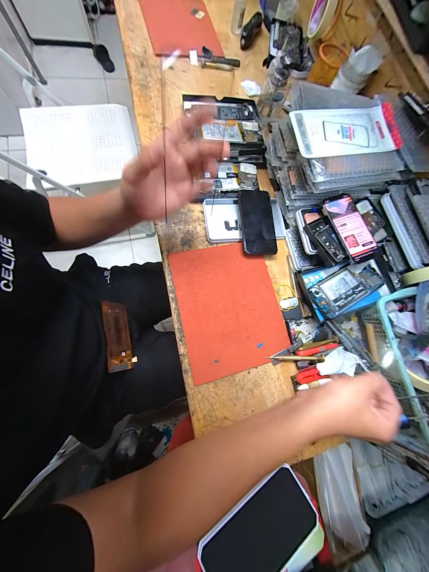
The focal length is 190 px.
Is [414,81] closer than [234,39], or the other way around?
[414,81]

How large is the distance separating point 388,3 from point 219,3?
495mm

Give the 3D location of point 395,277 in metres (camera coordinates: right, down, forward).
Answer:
(0.396, -0.019, 0.418)

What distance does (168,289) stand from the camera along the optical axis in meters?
0.38

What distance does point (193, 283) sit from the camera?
384 millimetres

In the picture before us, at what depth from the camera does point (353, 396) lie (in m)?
0.23

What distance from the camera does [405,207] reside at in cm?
37.6

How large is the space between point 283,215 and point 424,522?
74.3 centimetres

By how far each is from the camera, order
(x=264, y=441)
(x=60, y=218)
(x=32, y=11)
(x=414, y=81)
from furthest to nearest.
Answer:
(x=32, y=11), (x=414, y=81), (x=60, y=218), (x=264, y=441)

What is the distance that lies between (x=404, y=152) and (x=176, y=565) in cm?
83.0

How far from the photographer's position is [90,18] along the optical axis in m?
1.20

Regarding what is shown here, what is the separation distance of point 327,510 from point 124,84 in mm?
2072

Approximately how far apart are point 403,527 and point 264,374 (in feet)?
1.57

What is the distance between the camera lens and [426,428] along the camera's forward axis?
0.32m

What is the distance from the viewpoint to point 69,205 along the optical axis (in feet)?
1.07

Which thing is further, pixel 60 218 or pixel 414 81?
pixel 414 81

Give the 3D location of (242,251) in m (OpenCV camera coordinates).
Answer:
(0.061, -0.075, 0.417)

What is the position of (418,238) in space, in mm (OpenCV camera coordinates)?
(391, -91, 366)

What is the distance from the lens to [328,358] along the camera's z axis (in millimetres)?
367

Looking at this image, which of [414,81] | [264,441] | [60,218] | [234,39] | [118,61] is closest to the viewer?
[264,441]

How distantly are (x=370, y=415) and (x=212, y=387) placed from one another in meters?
0.23

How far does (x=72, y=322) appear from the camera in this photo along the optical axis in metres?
0.36

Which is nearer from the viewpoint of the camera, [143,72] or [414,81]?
[414,81]
